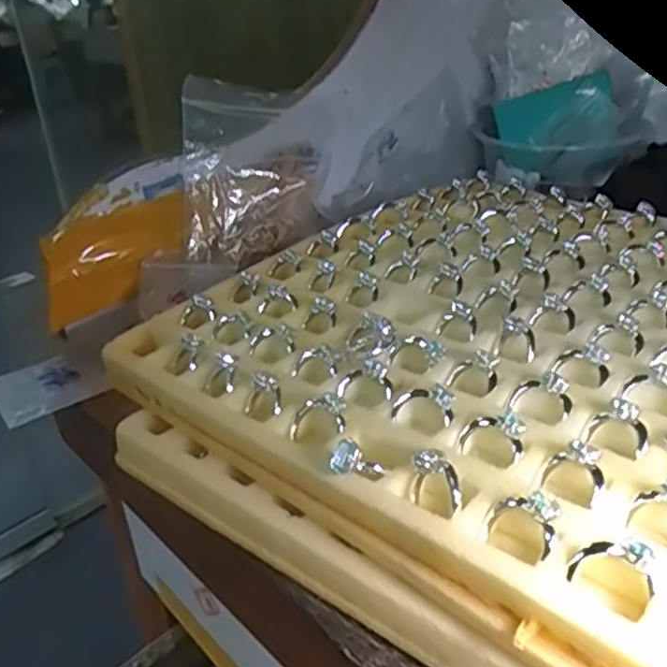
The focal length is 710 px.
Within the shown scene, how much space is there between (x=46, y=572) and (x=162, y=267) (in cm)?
133.6

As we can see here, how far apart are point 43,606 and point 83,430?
52.16 inches

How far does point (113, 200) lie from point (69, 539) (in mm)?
1369

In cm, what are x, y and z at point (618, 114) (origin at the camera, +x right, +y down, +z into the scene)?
(17.3, -13.2, 43.1)

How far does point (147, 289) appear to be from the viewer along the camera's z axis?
373mm

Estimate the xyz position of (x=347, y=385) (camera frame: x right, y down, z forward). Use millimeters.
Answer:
(5, 19, 252)

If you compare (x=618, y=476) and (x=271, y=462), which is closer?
(x=618, y=476)

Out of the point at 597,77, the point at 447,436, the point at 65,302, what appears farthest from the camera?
the point at 597,77

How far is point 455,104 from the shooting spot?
48.2 centimetres

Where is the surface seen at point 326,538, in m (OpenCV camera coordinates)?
(-0.002, 0.062, 0.216)

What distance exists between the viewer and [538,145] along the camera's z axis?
1.474ft

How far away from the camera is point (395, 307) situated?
303 millimetres

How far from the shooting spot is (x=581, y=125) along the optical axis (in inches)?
17.15

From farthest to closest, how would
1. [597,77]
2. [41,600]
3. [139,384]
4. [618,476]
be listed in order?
[41,600] > [597,77] > [139,384] > [618,476]

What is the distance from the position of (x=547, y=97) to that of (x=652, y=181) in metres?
0.083

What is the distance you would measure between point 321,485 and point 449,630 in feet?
0.176

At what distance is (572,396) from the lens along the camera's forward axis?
227 mm

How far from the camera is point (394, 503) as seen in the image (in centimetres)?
19.2

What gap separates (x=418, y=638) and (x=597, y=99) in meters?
0.354

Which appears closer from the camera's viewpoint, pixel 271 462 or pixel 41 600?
pixel 271 462

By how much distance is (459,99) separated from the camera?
0.485 meters

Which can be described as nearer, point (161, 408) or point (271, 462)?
point (271, 462)

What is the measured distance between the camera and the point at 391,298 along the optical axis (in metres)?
0.304
